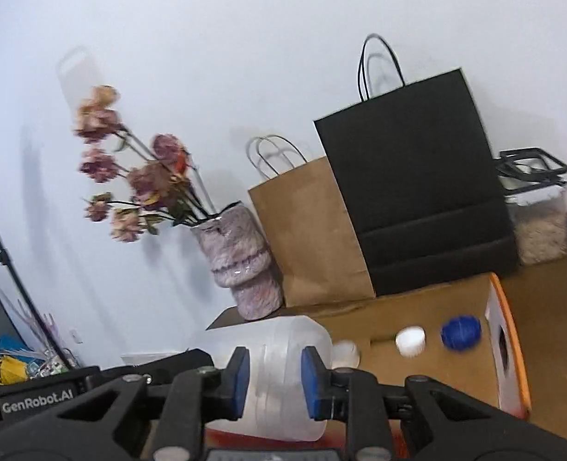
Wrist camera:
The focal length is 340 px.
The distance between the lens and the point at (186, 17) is 63.7 cm.
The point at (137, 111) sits 78.7 cm from the camera.
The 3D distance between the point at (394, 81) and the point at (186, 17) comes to 46.3 cm.
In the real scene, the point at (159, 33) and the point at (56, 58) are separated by 48.5 cm, point to point.
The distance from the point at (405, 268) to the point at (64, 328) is 175.0 cm.
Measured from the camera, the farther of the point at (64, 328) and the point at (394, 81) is the point at (64, 328).
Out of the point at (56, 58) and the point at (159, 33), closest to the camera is the point at (159, 33).
